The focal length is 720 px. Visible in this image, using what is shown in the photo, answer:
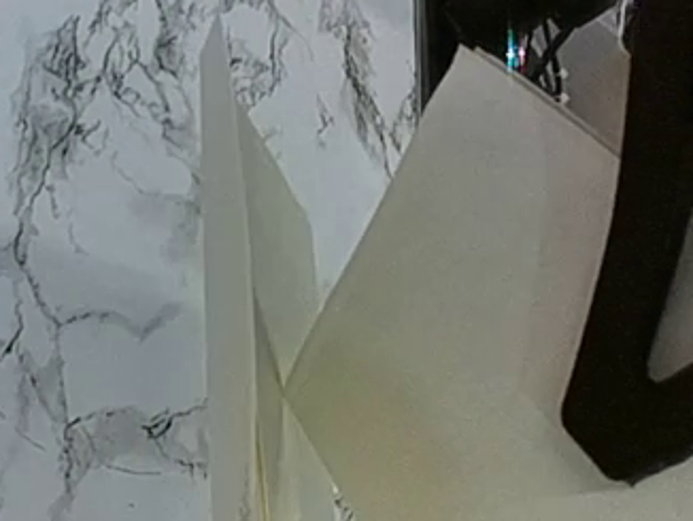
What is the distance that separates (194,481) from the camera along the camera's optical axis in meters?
0.280

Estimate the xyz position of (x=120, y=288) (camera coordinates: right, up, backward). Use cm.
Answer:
(-9.5, -1.2, -29.2)

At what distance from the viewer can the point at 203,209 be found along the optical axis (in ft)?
1.081

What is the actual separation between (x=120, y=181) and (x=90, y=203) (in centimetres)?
1.9

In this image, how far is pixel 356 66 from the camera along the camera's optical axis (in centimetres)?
42.9

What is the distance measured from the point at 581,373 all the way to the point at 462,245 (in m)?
0.037

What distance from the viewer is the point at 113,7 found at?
34.1 centimetres

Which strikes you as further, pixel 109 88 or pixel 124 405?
pixel 109 88

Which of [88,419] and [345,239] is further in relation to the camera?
[345,239]

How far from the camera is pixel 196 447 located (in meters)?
0.286

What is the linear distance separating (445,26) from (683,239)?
0.431 m

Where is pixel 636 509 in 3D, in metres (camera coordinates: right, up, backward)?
(0.046, -0.038, -0.102)

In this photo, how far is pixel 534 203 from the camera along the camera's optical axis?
121mm

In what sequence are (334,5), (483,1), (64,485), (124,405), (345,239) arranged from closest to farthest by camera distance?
(64,485) < (124,405) < (345,239) < (334,5) < (483,1)

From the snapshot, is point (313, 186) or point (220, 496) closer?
point (220, 496)

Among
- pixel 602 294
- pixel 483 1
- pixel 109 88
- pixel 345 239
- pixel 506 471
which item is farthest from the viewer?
pixel 483 1

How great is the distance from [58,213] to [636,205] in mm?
251

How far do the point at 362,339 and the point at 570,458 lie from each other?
54 millimetres

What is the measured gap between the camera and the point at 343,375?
154mm

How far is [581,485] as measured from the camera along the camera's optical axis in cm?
11.0

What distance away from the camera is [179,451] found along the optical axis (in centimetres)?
28.1

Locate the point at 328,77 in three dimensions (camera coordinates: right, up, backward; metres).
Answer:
(-0.009, 0.107, -0.411)

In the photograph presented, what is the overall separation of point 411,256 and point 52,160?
0.211 meters
